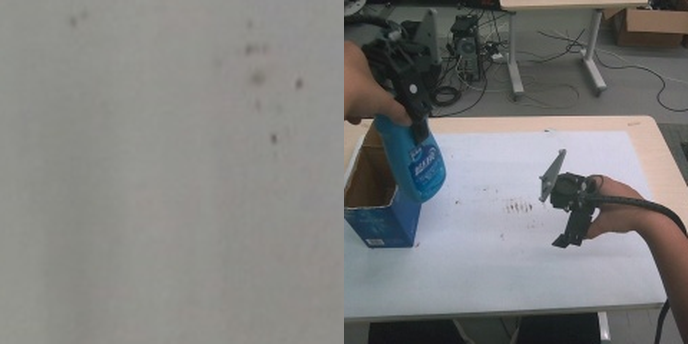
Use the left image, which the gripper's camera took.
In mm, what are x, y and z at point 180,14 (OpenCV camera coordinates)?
(2, -56, 215)

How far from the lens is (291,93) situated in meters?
0.22

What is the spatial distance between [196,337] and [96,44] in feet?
0.36

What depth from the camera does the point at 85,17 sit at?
0.685 ft

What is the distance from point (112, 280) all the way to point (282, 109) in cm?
8.6

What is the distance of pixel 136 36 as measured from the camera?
212mm

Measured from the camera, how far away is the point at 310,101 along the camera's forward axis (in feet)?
0.73

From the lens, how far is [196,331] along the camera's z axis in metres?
0.22

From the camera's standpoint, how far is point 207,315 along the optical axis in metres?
0.22

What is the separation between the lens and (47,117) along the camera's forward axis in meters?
0.21

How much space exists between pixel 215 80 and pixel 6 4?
0.08 metres

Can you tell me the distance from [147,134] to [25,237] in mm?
57

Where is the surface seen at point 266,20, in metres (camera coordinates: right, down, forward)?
(0.033, -0.054, 0.220)

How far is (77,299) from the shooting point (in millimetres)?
210

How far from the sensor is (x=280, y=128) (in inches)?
8.70

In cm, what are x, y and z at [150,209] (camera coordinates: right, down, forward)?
(-0.8, 1.4, 21.4)

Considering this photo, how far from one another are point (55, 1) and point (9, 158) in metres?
0.06

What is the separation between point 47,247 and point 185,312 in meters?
0.06
